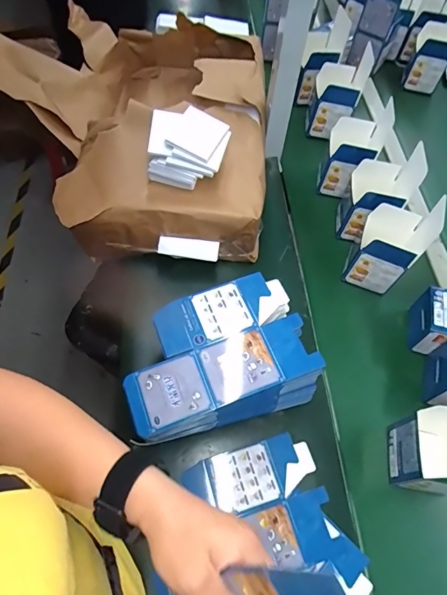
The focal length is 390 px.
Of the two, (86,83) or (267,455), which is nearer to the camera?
(267,455)

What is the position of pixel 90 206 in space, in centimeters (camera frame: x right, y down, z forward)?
(-21.1, -14.4, 62.2)

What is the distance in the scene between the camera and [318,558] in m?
0.49

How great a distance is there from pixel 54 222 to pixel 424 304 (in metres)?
1.24

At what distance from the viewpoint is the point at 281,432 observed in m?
0.58

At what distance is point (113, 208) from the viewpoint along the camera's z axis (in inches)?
24.45

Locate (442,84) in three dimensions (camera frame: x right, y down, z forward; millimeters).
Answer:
(531, -518, 951)

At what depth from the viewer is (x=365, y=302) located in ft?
2.26

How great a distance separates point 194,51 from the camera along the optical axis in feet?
2.88

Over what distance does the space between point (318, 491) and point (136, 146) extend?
1.976ft

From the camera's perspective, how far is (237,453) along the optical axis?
21.63 inches

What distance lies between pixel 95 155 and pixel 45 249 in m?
0.83

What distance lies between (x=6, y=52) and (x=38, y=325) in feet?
2.92

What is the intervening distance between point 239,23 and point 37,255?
993 mm

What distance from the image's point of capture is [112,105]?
0.87 m

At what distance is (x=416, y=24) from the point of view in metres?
0.92

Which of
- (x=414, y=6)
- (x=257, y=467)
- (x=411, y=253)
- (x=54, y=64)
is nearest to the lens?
(x=257, y=467)

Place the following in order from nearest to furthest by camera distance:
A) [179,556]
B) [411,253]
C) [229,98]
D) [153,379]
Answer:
[179,556], [153,379], [411,253], [229,98]

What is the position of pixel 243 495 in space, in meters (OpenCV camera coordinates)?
(0.027, 0.264, 0.523)

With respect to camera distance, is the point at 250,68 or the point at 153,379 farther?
the point at 250,68

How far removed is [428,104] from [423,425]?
30.57 inches

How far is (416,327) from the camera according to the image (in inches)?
25.10
